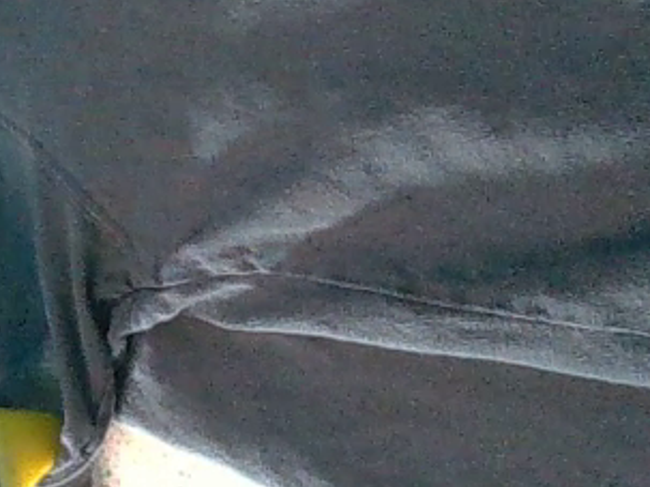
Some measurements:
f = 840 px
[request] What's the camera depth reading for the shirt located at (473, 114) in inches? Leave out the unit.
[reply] 8.5
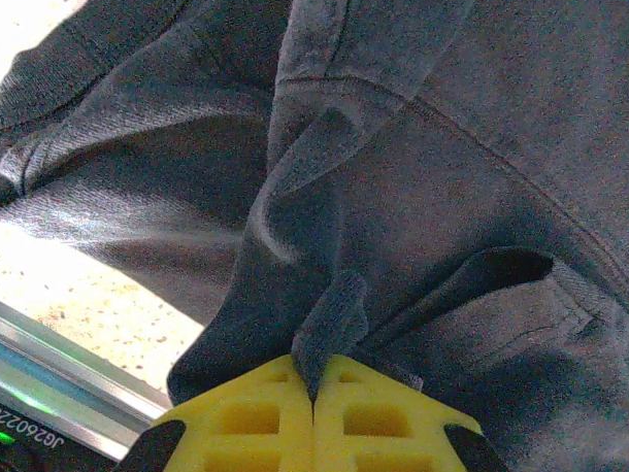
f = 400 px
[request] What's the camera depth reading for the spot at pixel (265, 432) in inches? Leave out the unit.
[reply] 2.8
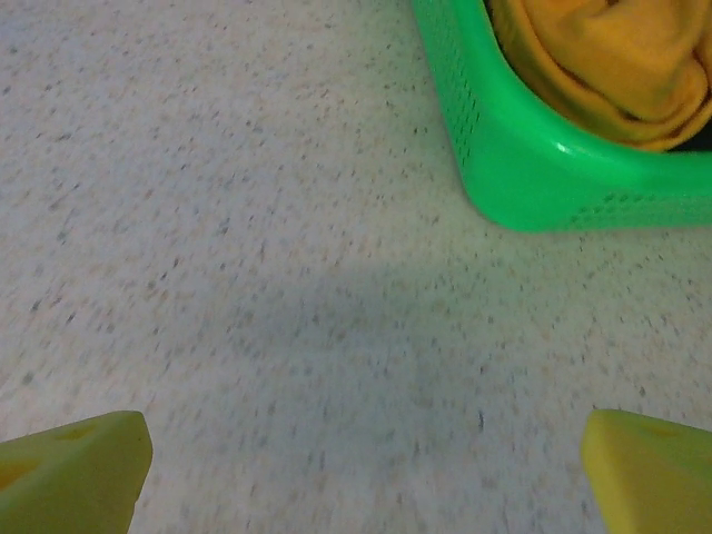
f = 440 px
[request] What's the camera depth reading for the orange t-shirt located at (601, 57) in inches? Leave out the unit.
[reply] 7.0
